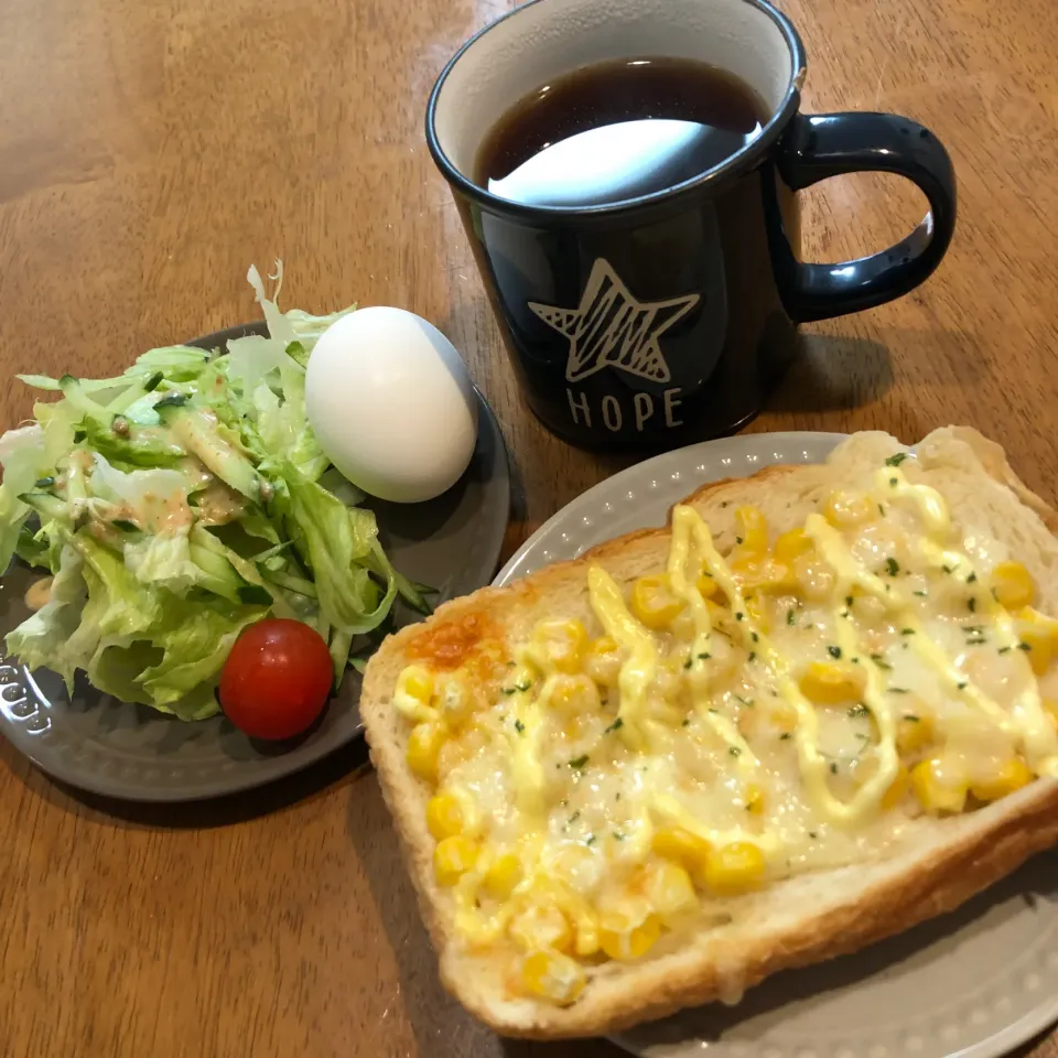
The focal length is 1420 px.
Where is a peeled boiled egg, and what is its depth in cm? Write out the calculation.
Location: (391, 405)
Edge pixels: (349, 314), (435, 495)
Span in pixels = sqrt((435 - 349)^2 + (495 - 314)^2) = 200 px
Physical span: about 5.4 cm
Distance = focal length * physical span / span in pixels = 1420 * 5.4 / 200 = 38.3 cm
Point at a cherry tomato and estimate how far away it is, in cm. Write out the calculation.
Location: (276, 679)
Edge pixels: (250, 736), (301, 623)
Span in pixels = sqrt((301 - 250)^2 + (736 - 623)^2) = 124 px
Physical span: about 3.1 cm
Distance = focal length * physical span / span in pixels = 1420 * 3.1 / 124 = 35.5 cm
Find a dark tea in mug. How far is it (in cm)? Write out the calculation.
Location: (618, 131)
Edge pixels: (475, 166), (762, 100)
Span in pixels = sqrt((762 - 475)^2 + (166 - 100)^2) = 294 px
Physical span: about 7.6 cm
Distance = focal length * physical span / span in pixels = 1420 * 7.6 / 294 = 36.7 cm
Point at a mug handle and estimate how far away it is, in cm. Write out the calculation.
Location: (870, 154)
Edge pixels: (859, 311), (874, 115)
Span in pixels = sqrt((874 - 859)^2 + (311 - 115)^2) = 197 px
Physical span: about 4.7 cm
Distance = focal length * physical span / span in pixels = 1420 * 4.7 / 197 = 33.9 cm
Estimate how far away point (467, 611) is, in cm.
35.3
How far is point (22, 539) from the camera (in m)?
0.40
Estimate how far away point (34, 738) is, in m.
0.37
